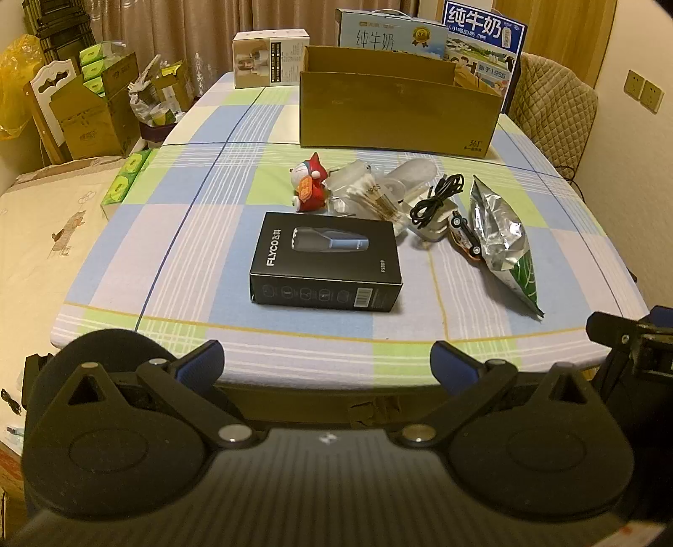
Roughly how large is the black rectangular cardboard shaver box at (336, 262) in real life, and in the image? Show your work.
Actual span ≈ 12.3 cm
Endpoints: (253, 257), (399, 266)
Span in pixels = √((399 − 253)² + (266 − 257)²) = 146 px
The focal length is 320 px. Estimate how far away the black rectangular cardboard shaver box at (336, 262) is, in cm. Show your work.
Distance = focal length × actual span / span in pixels = 320 × 12.3 / 146 = 27.0 cm
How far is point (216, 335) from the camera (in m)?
0.258
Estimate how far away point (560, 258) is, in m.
0.346
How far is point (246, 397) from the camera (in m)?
0.243
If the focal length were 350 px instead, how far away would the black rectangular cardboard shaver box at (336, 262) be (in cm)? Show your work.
Distance = focal length × actual span / span in pixels = 350 × 12.3 / 146 = 29.5 cm
